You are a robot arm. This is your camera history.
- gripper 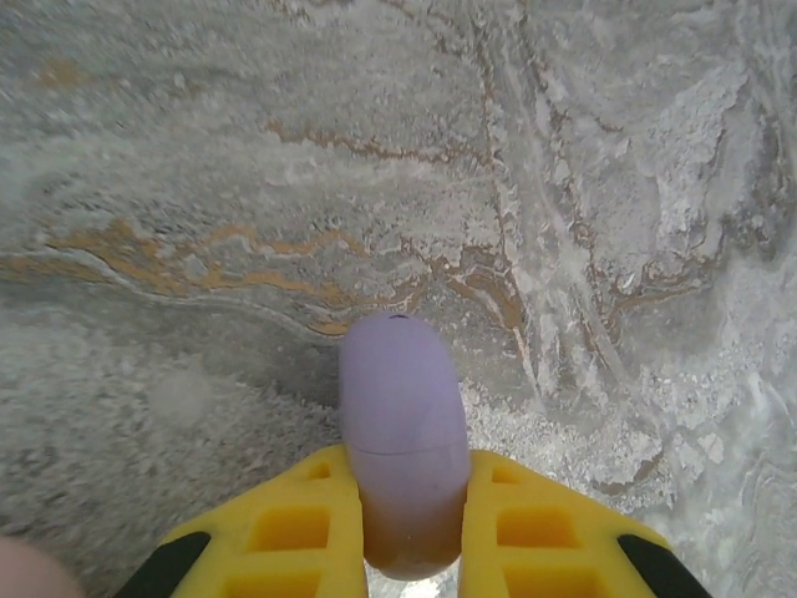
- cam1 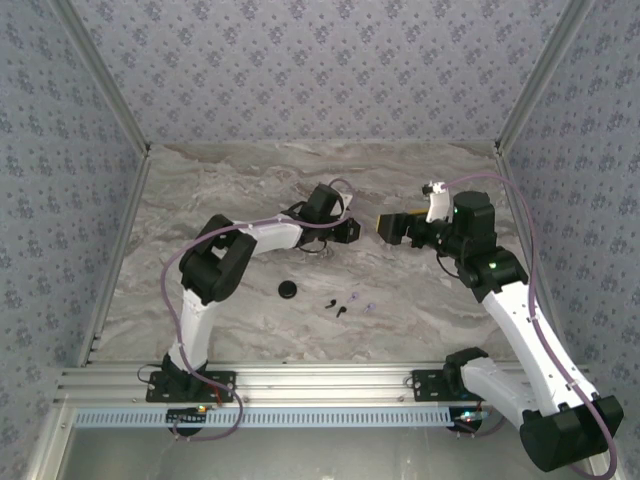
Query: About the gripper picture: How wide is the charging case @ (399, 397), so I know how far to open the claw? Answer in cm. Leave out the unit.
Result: 1.9
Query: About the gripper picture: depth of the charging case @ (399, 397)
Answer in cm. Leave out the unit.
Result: 7.5
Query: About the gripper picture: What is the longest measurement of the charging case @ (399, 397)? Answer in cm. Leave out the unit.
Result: 4.5
